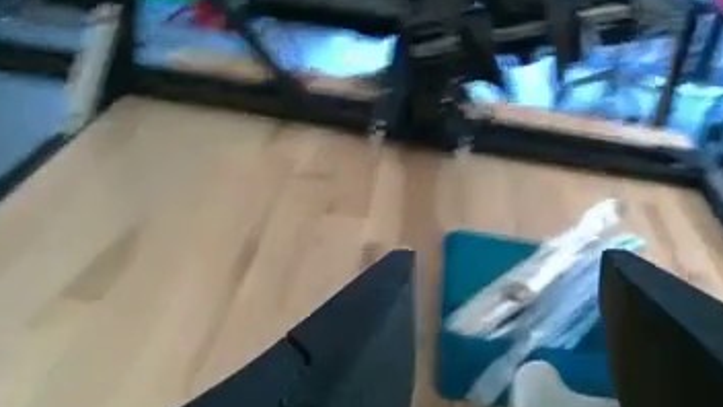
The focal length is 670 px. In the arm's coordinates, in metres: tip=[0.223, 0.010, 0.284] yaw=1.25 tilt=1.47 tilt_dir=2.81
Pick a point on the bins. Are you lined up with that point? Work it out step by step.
Bins: at (493, 336)
Where the gripper would land if lowered vertically: below the picture
Offset right in the picture: about 0.052 m
Offset up in the picture: about 0.253 m
Picture right, in the arm's axes = (cos(yaw), sin(yaw)) = (cos(1.25), sin(1.25)) = (0.315, 0.949)
Picture up, in the arm's axes = (-sin(yaw), cos(yaw)) = (-0.949, 0.315)
Move = offset right * picture right + offset up * picture up = 0.052 * (0.315, 0.949) + 0.253 * (-0.949, 0.315) = (-0.224, 0.129) m
Target = tip + move = (0.223, 0.010) + (-0.224, 0.129) = (-0.001, 0.139) m
Length of the move = sqrt((-0.224)^2 + 0.129^2) = 0.258 m
Lined up (within 0.02 m)? 0.258 >= 0.02, so no
